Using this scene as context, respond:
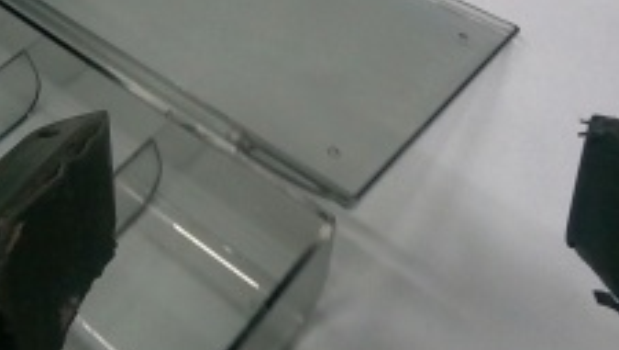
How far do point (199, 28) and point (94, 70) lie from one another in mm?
75

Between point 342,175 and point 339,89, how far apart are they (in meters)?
0.04

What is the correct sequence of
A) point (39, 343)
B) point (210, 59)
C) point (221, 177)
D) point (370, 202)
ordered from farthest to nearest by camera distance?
point (210, 59) > point (370, 202) > point (221, 177) > point (39, 343)

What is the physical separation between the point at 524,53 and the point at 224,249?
0.13m

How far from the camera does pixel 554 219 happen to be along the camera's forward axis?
0.614 feet

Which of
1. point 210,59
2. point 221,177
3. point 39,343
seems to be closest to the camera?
point 39,343

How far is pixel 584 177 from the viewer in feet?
0.31

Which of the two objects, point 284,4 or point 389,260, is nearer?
point 389,260

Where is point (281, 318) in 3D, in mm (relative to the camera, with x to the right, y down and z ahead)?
(-7, 33, 142)

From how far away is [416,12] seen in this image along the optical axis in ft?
0.77

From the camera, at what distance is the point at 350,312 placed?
171mm

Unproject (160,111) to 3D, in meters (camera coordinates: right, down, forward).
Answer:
(-0.038, -0.016, 0.151)

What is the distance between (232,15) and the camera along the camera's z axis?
232 millimetres

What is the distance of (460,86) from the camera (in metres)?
0.21

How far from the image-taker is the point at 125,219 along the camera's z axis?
18.2 centimetres

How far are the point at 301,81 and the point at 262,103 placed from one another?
0.66 inches

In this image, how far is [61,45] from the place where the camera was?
0.531 feet

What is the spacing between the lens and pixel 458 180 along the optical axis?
0.19 metres

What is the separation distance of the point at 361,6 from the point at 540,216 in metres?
0.10

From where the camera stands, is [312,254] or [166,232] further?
[166,232]

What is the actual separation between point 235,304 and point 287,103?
0.07m

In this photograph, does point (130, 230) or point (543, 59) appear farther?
point (543, 59)

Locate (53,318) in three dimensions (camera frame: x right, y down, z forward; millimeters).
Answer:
(-32, 18, 74)
